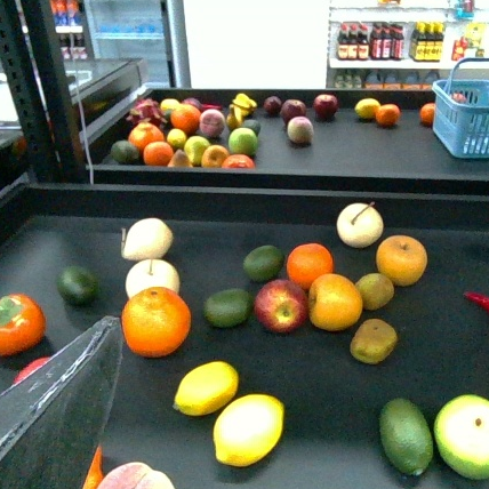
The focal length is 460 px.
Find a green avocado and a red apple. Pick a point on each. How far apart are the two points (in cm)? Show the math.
Green avocado: pixel (406, 435), depth ~ 50.5 cm
Red apple: pixel (280, 305), depth ~ 68.6 cm
Offset across the image ~ 18.2 cm
Depth offset = 68.6 - 50.5 = 18.1 cm
Total distance = sqrt(offset across the image**2 + depth offset**2) = sqrt(18.2**2 + 18.1**2) = 25.7 cm
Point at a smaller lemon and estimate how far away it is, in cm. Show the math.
Pixel: (206, 386)
Edges: (183, 413), (230, 366)
Size in pixels = sqrt((230 - 183)**2 + (413 - 366)**2) = 66 px
True size ~ 8.0 cm
Distance = focal length * true size / size in pixels = 460 * 8.0 / 66 = 55.8 cm
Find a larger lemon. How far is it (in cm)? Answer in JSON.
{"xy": [247, 429], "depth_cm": 50.7}
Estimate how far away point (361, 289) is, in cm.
73.3
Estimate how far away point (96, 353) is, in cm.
8.6
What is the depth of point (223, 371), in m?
0.58
